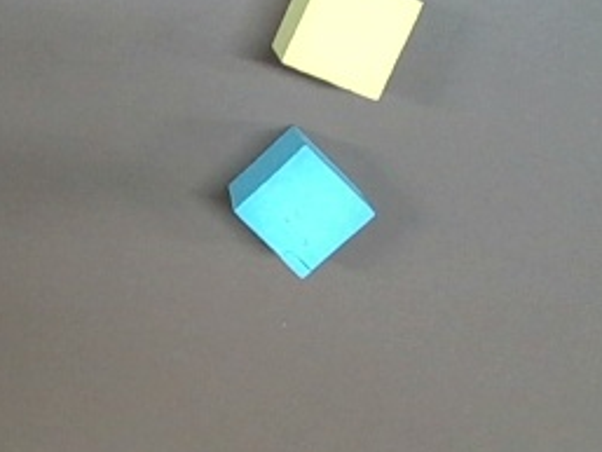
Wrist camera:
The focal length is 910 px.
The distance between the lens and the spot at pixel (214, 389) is 640 mm.
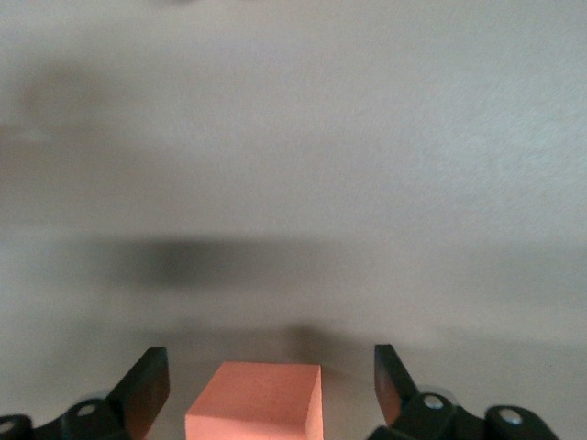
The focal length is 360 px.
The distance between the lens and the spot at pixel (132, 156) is 231 mm.
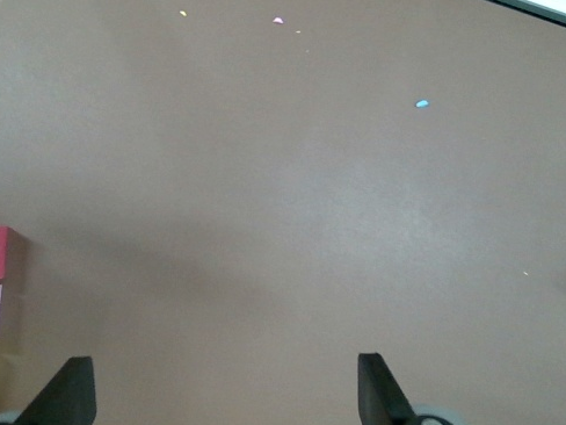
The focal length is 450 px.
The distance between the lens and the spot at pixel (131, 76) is 496 mm.
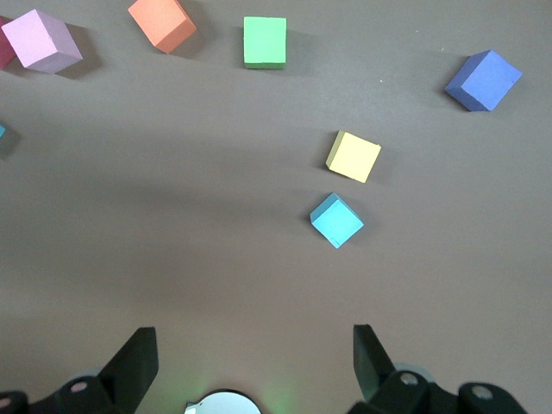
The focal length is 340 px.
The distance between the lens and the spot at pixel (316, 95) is 542 mm.
